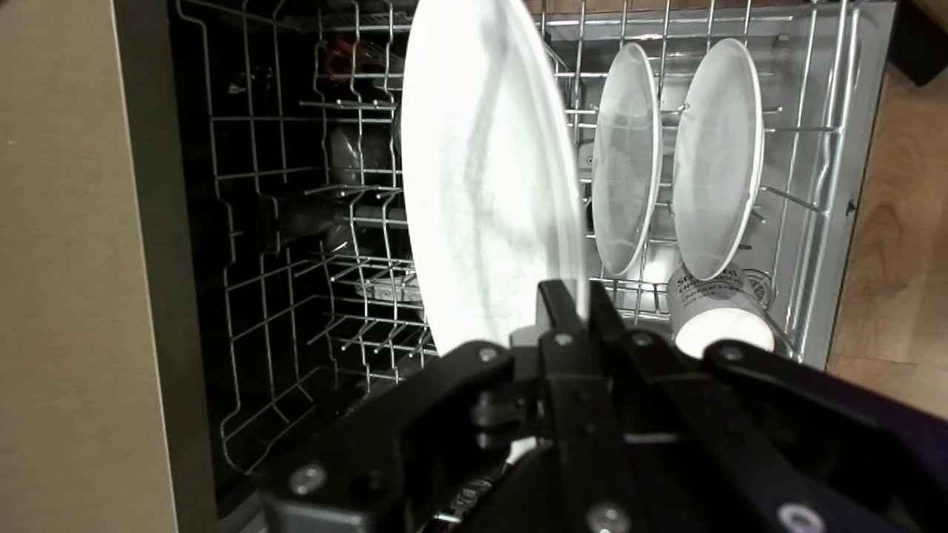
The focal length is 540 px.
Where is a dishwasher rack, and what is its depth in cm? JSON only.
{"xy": [314, 330], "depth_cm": 70.8}
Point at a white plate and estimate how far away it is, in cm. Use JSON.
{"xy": [719, 149], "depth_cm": 44.2}
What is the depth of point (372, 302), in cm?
69.3
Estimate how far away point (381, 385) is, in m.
0.727
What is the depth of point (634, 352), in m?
0.125
